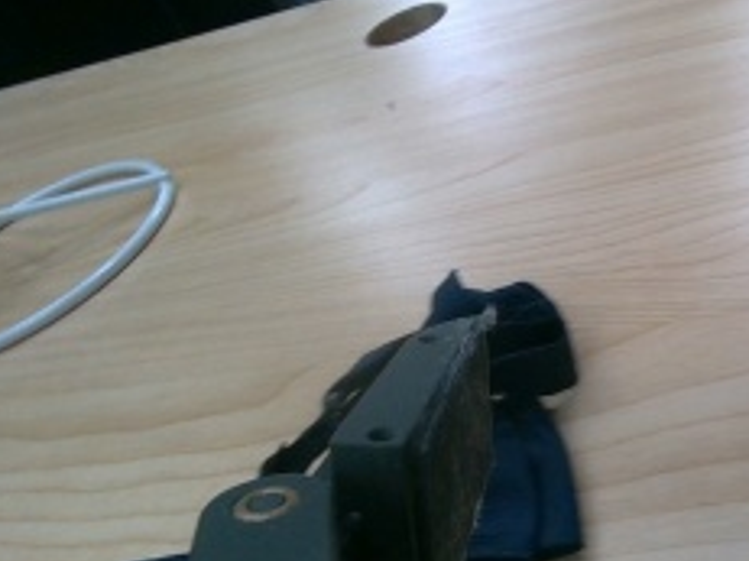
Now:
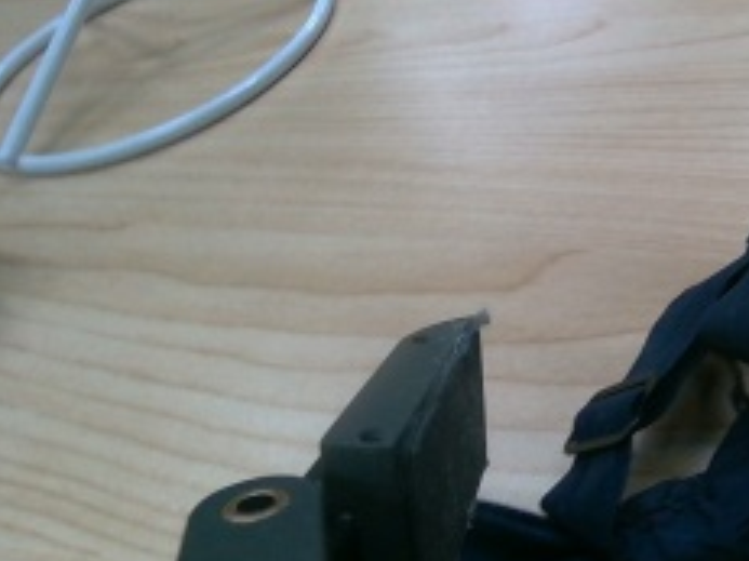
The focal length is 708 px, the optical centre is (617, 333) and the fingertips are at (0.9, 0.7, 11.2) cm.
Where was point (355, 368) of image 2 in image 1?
[144, 481]
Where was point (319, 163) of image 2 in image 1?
[144, 330]
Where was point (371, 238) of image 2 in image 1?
[172, 382]
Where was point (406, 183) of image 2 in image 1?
[205, 335]
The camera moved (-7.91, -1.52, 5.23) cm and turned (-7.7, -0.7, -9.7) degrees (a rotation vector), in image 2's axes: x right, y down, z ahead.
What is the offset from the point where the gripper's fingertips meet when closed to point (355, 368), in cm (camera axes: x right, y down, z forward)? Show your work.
In image 1: (144, 481)
Lens distortion: small
With the camera's turn undone = (144, 481) rotated by (7.7, 0.7, 9.7) degrees = (152, 305)
Parallax in x = 152 − 355 = -203 px
Pixels from centre = 152 − 617 = -465 px
Depth = (focal length × move right − pixels from centre × move ahead) / parallax = (708 × (-7.91) − (-465) × 5.23) / (-203) = (-5600.28 − (-2431.95)) / (-203) = -3168.33 / (-203) = 15.6 cm
Right of the camera = (x − centre x) × depth / focal length = (355 − 617) × 15.6 / 708 = -5.8 cm
Down from the camera = (y − centre y) × depth / focal length = (368 − 333) × 15.6 / 708 = 0.8 cm
From the fingertips = (right, down, depth) − fingertips = (-5.8, 0.8, 15.6) − (0.9, 0.7, 11.2) = (-6.7, 0.1, 4.4) cm
Between the fingers? no
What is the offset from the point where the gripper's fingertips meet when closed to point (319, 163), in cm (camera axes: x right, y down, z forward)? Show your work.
In image 1: (144, 330)
Lens distortion: small
With the camera's turn undone = (144, 330) rotated by (7.7, 0.7, 9.7) degrees = (164, 155)
Parallax in x = 164 − 319 = -155 px
Pixels from centre = 164 − 617 = -453 px
Depth = (focal length × move right − pixels from centre × move ahead) / parallax = (708 × (-7.91) − (-453) × 5.23) / (-155) = (-5600.28 − (-2369.19)) / (-155) = -3231.09 / (-155) = 20.8 cm
Right of the camera = (x − centre x) × depth / focal length = (319 − 617) × 20.8 / 708 = -8.8 cm
Down from the camera = (y − centre y) × depth / focal length = (163 − 333) × 20.8 / 708 = -5.0 cm
From the fingertips = (right, down, depth) − fingertips = (-8.8, -5.0, 20.8) − (0.9, 0.7, 11.2) = (-9.7, -5.7, 9.6) cm
Between the fingers? no
